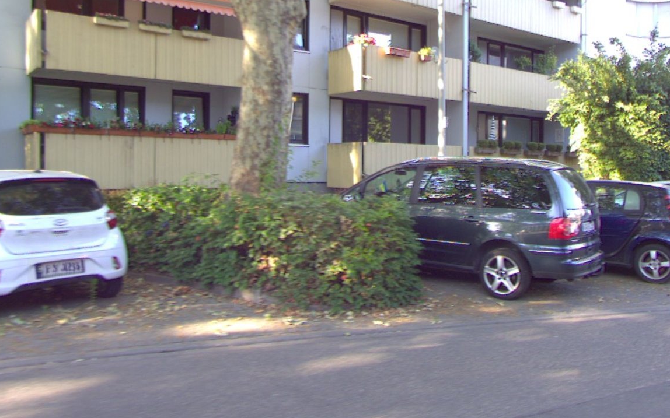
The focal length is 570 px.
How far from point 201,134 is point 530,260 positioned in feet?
41.3

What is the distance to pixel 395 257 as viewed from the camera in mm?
6877

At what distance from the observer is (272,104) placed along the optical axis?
7.93 meters

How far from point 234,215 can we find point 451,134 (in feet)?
44.0

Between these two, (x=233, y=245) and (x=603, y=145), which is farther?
(x=603, y=145)

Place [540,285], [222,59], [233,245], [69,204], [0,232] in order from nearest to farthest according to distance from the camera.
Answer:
[0,232], [69,204], [233,245], [540,285], [222,59]

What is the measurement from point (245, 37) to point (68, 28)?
307 inches

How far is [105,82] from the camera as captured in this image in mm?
15615

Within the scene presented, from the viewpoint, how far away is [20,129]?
13.3m

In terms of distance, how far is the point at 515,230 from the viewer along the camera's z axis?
23.9ft

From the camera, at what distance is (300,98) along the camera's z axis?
56.6 ft

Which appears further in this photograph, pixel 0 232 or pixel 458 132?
pixel 458 132

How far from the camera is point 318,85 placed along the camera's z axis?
17.7 meters

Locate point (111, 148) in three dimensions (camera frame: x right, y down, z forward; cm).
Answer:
(-558, -144, 1418)

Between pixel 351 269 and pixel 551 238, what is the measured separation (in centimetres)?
251

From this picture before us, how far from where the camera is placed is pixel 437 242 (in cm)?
795

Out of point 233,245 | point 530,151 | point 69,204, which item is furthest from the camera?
point 530,151

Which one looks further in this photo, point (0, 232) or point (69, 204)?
point (69, 204)

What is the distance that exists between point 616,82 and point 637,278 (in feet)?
30.6

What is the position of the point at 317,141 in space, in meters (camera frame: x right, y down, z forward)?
(-0.56, -2.01, 17.75)

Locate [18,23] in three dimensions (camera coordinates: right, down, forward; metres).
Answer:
(-8.06, -4.56, 14.26)

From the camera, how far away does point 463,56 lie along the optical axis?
19.1m

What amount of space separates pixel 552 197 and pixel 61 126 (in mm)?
11089
